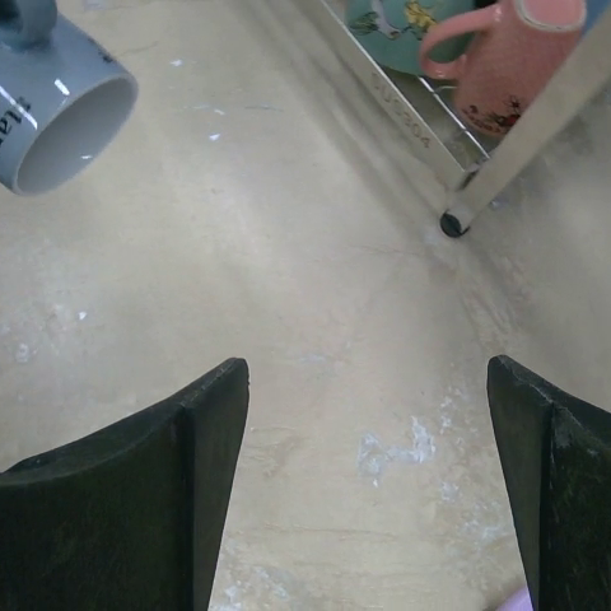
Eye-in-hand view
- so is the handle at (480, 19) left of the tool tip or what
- no
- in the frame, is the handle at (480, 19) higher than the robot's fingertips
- yes
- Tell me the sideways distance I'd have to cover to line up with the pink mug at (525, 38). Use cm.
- right 9.0 centimeters
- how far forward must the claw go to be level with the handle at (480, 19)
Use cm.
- 23.9 centimeters
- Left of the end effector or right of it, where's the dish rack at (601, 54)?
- right
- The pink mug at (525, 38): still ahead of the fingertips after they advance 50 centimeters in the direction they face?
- no
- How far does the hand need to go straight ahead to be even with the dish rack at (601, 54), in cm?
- 12.4 centimeters
